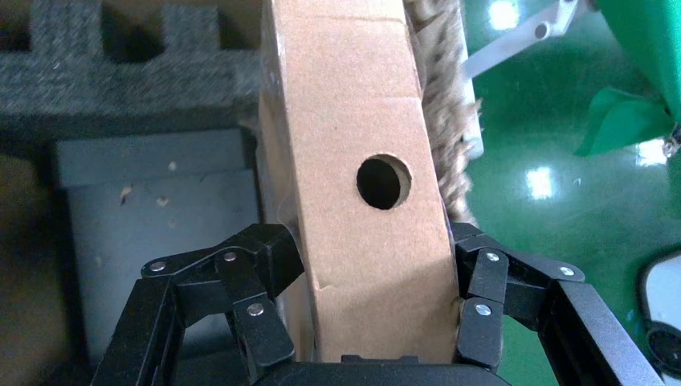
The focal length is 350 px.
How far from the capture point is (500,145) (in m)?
1.073

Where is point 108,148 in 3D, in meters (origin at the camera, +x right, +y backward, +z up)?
(-0.222, -0.329, 0.046)

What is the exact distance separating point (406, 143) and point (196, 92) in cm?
20.3

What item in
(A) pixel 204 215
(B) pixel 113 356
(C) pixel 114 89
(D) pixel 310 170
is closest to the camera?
(B) pixel 113 356

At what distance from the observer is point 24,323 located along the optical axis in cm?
30.5

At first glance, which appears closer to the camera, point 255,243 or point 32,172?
point 255,243

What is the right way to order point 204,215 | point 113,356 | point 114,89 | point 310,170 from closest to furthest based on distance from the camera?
1. point 113,356
2. point 310,170
3. point 114,89
4. point 204,215

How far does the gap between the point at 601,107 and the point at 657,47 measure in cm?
12.3

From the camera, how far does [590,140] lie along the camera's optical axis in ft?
2.072

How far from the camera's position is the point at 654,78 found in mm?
505

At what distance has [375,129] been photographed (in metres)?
0.121

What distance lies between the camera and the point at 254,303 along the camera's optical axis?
9.0cm

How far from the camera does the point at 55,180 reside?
32.4cm

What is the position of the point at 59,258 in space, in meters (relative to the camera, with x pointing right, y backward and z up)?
(-0.270, -0.330, -0.059)

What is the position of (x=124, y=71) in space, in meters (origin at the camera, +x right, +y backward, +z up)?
(-0.162, -0.258, 0.094)

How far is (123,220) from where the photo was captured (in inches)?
13.66

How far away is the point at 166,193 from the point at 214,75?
0.155 meters

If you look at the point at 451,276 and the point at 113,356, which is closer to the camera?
the point at 113,356

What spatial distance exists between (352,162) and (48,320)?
0.366 meters

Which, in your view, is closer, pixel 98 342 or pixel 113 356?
pixel 113 356

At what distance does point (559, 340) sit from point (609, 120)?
637mm

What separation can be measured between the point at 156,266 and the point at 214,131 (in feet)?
0.892

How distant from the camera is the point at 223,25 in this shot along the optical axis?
274mm
